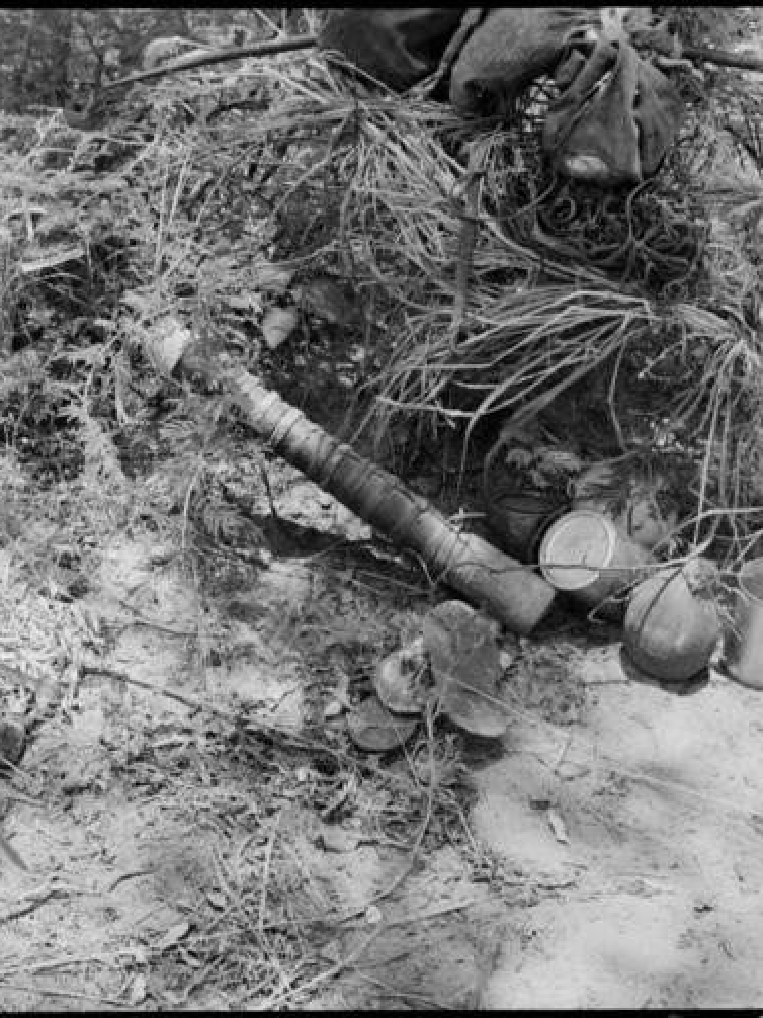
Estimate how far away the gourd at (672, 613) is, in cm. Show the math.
Edge pixels: (688, 560), (687, 683)
Actual size ≈ 30.8 cm
Size in pixels = sqrt((688 - 687)^2 + (683 - 560)^2) = 123 px
Focal length ≈ 1240 px
Depth = focal length * actual size / size in pixels = 1240 * 30.8 / 123 = 310.5 cm
